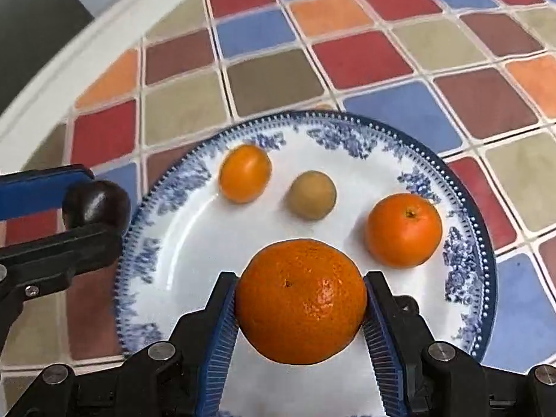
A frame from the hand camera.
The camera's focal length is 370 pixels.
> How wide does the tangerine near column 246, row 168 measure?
0.029 m
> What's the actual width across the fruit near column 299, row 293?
0.039 m
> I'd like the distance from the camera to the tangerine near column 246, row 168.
0.214 m
